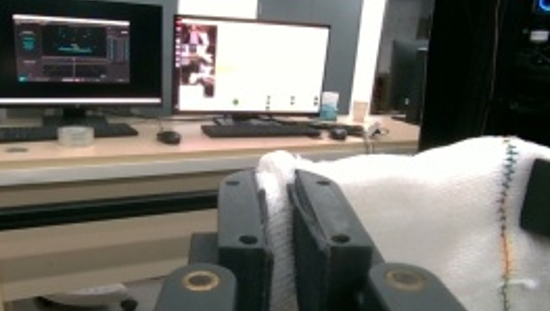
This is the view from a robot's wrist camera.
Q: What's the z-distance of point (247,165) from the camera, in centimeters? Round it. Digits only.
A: 141
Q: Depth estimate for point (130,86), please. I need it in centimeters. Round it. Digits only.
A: 159
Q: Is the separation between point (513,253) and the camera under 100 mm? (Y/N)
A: N
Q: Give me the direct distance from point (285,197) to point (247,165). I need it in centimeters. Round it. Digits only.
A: 131
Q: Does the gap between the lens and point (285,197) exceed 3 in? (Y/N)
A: Y
